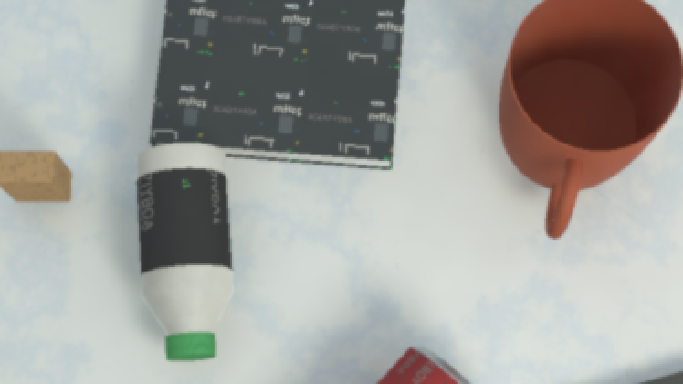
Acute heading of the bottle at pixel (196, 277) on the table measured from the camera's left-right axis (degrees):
86 degrees
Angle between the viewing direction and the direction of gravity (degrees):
14 degrees
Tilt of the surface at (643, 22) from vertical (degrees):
0 degrees
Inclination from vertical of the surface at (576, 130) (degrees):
90 degrees
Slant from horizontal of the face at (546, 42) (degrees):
86 degrees
